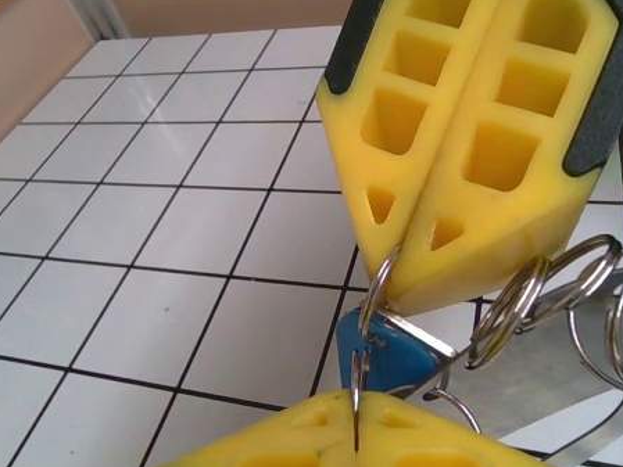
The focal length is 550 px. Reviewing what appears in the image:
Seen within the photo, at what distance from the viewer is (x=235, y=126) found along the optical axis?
23.43 inches

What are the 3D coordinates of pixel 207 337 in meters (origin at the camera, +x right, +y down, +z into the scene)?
(-0.078, 0.078, 0.421)

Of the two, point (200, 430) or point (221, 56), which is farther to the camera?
point (221, 56)

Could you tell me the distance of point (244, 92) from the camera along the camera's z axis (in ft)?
2.092

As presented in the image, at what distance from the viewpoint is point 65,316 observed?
473mm

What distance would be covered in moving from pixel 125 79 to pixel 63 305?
0.365 m

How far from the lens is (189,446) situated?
36.7 centimetres

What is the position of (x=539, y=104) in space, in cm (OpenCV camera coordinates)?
(3.9, -2.2, 9.2)

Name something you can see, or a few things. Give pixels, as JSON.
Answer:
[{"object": "key", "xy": [385, 351]}]

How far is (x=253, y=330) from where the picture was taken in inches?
16.30

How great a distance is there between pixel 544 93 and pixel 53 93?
31.01 inches

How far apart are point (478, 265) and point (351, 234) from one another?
0.360 m

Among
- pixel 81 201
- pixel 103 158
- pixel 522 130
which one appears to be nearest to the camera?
pixel 522 130

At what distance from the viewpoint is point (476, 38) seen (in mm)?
90

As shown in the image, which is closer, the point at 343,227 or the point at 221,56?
the point at 343,227

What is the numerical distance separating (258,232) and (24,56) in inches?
20.37

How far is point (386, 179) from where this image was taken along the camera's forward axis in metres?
0.093

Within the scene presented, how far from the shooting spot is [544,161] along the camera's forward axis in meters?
0.085
